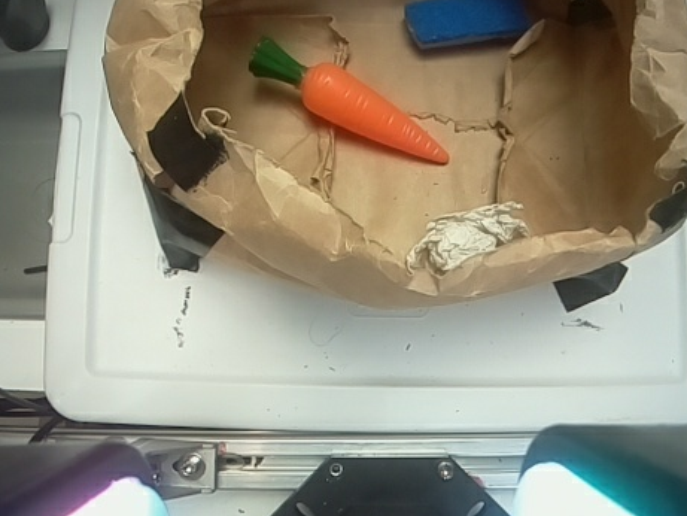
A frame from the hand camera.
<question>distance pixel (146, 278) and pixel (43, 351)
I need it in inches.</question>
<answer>Estimated: 3.4in.</answer>
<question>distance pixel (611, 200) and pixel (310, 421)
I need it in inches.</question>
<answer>Estimated: 8.3in.</answer>
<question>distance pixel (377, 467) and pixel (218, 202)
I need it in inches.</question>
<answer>Estimated: 6.5in.</answer>
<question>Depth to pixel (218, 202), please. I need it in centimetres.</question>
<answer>Close to 18.4cm.</answer>
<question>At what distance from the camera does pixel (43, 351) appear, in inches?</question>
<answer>That's 11.6in.</answer>
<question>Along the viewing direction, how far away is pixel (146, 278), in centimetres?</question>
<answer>Pixel (146, 278) sits about 28.8cm away.</answer>
